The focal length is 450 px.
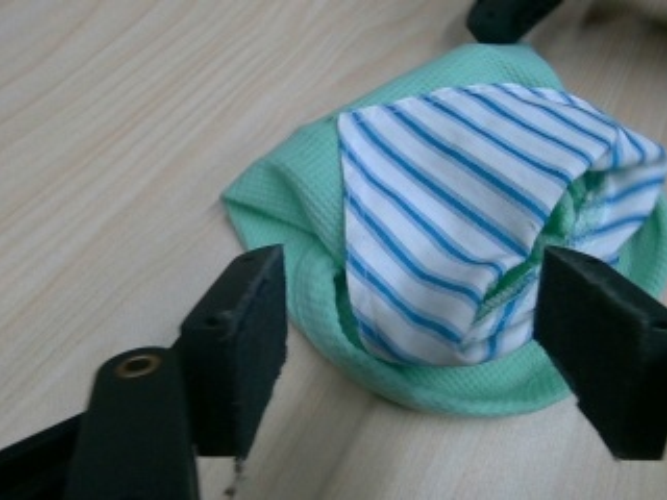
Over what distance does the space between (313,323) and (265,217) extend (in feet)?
0.15

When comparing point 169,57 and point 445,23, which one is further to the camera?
point 445,23

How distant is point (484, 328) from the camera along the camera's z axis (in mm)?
142

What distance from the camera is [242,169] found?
189mm

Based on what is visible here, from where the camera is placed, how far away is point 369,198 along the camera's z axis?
15.4 cm

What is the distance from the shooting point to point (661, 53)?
245mm

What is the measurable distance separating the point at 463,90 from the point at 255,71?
0.318 feet

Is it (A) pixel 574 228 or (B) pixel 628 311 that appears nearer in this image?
(B) pixel 628 311

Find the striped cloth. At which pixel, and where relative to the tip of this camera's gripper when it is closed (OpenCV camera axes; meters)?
(453, 209), offset (0.020, -0.021, 0.034)

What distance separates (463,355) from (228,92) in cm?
15.1

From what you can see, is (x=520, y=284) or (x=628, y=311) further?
(x=520, y=284)

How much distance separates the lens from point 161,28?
219 millimetres

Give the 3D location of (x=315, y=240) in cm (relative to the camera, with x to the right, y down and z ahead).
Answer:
(-0.6, -0.3, 16.2)

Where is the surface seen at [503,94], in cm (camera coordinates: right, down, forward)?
(6.6, -6.0, 16.9)

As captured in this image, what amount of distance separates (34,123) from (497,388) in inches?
8.06

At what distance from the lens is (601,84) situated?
0.23 metres

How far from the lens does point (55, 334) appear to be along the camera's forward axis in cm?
15.6

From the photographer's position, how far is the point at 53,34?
0.21 meters
